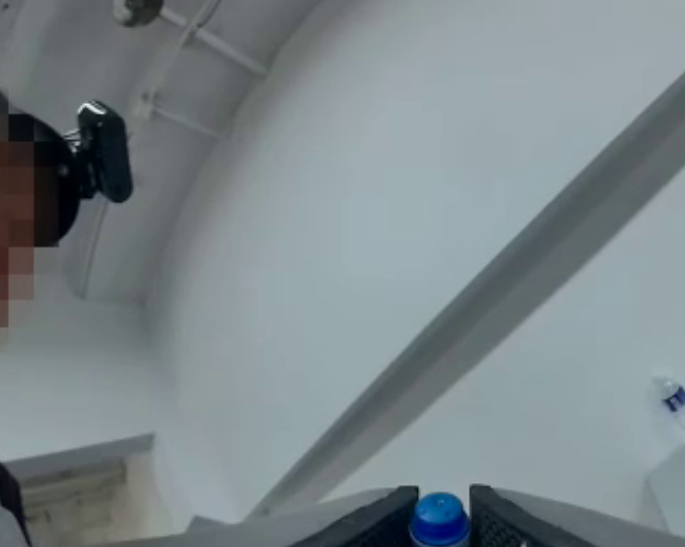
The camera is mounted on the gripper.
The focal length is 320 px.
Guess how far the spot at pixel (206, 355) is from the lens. Seen from the camera, the spot at pixel (206, 355) lies at a depth of 1481 mm.
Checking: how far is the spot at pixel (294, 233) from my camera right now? The spot at pixel (294, 233) is at a depth of 1170 mm.
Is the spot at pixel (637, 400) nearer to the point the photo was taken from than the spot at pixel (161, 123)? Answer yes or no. yes
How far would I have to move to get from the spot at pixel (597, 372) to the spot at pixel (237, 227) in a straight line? The distance from the spot at pixel (597, 372) to the spot at pixel (237, 227) is 1432 mm.
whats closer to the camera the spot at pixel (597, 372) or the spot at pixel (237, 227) In this photo, of the spot at pixel (597, 372) and the spot at pixel (237, 227), the one closer to the camera is the spot at pixel (597, 372).
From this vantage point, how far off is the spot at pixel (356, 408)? From where the picture was taken, the spot at pixel (356, 408) is about 949 mm away.
